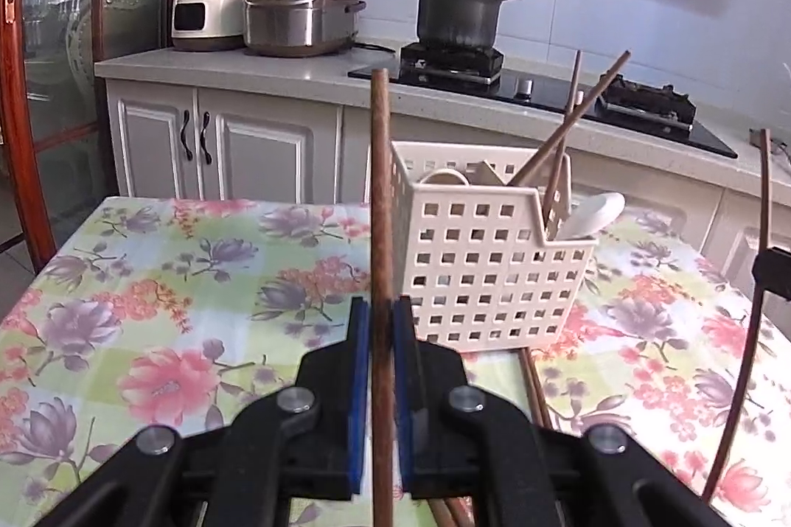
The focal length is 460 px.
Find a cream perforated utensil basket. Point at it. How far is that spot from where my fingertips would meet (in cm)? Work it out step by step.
Where the fingertips would meet: pixel (380, 319), depth ≈ 13.1 cm
Cream perforated utensil basket: pixel (487, 278), depth ≈ 31.3 cm
Ahead = object depth - fingertip depth = 31.3 - 13.1 = 18.2 cm
Right of the fingertips ≈ 7.6 cm
Down from the fingertips ≈ 2.1 cm
Distance = sqrt(ahead^2 + right^2 + down^2) = sqrt(18.2^2 + 7.6^2 + 2.1^2) = 19.8 cm
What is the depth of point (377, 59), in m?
1.121
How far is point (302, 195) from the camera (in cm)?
99.0
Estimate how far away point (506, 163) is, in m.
0.358
